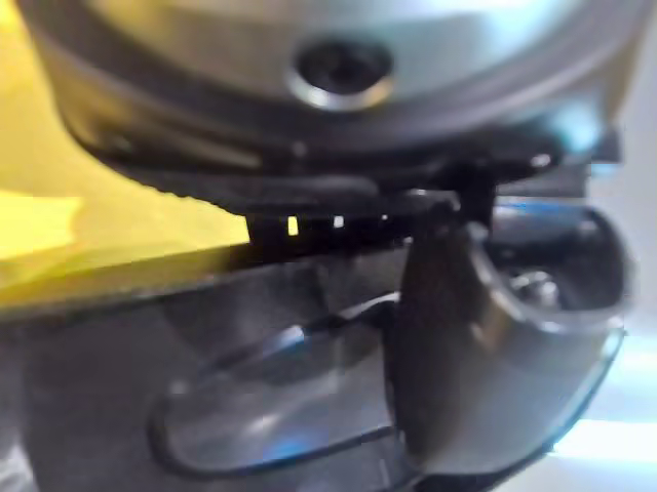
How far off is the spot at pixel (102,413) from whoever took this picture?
0.091 m or so.
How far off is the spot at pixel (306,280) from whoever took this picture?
0.085 m or so.
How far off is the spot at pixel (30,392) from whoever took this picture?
0.075 m or so.
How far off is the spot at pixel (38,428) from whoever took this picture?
0.084 m or so.
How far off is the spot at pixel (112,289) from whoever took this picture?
0.075 m or so.
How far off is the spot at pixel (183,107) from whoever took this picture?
0.040 m or so.
